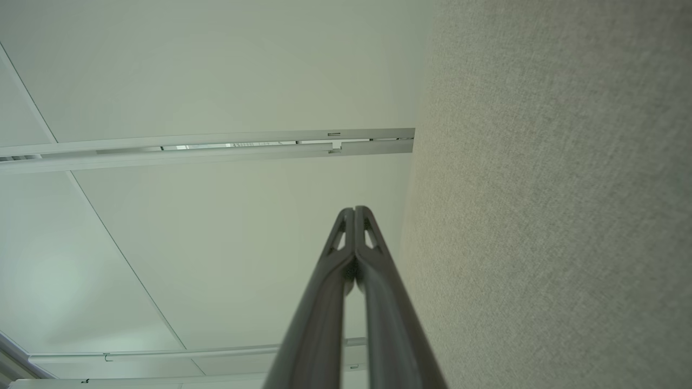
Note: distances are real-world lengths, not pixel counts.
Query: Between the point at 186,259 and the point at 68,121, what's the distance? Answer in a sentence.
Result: The segment joining the point at 186,259 and the point at 68,121 has a length of 508 mm.
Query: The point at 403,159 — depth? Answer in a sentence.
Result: Looking through the camera, the point at 403,159 is about 789 mm away.
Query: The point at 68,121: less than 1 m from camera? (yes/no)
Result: Yes.
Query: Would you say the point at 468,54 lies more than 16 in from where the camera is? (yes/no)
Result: No.
